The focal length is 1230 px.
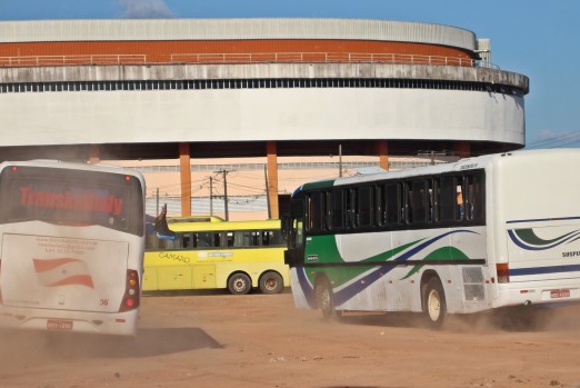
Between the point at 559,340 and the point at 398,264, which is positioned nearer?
the point at 559,340

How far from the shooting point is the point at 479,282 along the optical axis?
24.1m

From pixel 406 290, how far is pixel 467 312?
2879 millimetres

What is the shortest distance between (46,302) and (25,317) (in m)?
0.39

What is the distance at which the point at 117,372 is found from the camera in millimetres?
17257

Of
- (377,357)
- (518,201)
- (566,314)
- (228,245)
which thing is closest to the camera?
(377,357)

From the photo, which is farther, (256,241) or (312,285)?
(256,241)

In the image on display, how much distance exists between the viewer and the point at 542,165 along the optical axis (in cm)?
2393

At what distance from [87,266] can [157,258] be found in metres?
33.2

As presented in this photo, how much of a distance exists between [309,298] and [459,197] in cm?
803

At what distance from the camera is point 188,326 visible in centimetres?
2978

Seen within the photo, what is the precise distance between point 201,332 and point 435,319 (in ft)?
16.6

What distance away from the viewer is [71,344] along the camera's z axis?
70.0ft

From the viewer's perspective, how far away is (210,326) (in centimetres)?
2953

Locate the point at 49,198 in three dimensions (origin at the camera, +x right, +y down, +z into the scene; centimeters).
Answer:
(-386, 7, 1970)

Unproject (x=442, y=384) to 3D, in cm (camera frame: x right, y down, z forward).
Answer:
(189, 235, 1519)

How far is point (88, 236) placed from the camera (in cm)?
1961

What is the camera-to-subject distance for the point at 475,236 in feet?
79.4

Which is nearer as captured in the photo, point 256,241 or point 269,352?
point 269,352

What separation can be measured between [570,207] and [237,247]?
30.1 m

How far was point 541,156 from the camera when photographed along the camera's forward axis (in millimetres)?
23912

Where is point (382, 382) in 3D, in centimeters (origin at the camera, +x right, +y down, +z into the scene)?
(117, 238, 1546)

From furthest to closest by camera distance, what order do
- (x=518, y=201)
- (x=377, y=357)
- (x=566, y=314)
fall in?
(x=566, y=314) > (x=518, y=201) > (x=377, y=357)
